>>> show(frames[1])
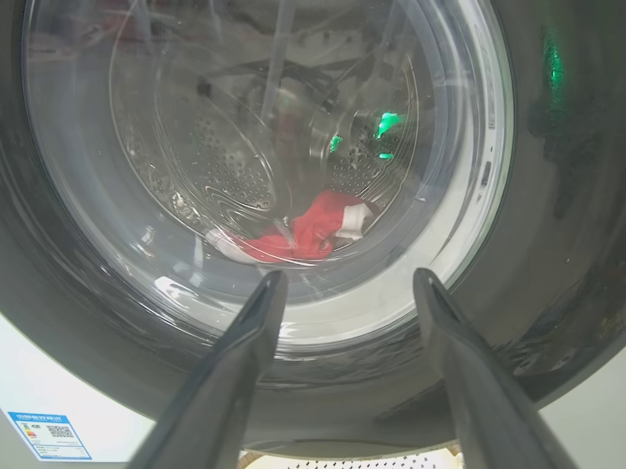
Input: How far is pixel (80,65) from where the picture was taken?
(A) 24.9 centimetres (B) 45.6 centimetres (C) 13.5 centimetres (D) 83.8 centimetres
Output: (A)
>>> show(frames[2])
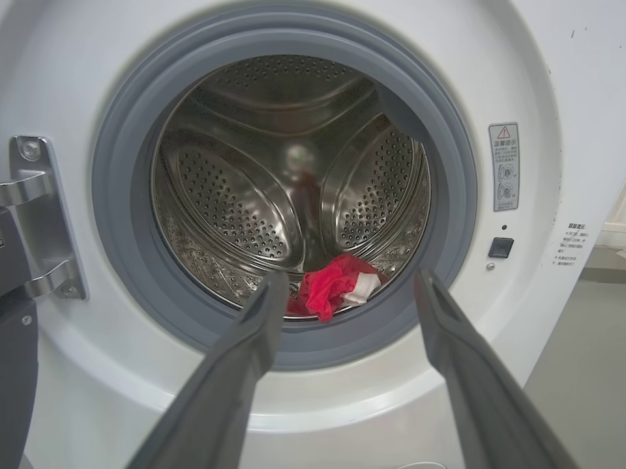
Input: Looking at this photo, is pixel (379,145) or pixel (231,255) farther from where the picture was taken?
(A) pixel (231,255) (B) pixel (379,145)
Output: (A)
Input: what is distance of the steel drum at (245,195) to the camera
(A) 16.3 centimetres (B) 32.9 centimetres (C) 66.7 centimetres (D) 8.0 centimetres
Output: (C)
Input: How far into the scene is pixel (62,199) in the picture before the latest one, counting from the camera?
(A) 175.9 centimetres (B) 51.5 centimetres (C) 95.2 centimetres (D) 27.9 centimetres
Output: (D)
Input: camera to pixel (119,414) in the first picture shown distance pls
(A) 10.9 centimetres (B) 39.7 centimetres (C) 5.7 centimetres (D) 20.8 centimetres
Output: (B)
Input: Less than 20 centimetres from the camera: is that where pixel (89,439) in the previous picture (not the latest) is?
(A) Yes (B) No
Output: (B)
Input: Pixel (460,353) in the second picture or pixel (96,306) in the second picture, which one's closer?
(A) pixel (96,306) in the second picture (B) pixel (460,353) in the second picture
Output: (B)
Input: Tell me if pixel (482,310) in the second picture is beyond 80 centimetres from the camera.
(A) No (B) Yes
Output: (A)
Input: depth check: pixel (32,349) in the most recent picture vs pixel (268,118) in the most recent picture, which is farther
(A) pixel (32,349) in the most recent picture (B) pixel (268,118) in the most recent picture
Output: (B)
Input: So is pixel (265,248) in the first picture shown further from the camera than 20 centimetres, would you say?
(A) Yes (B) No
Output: (A)
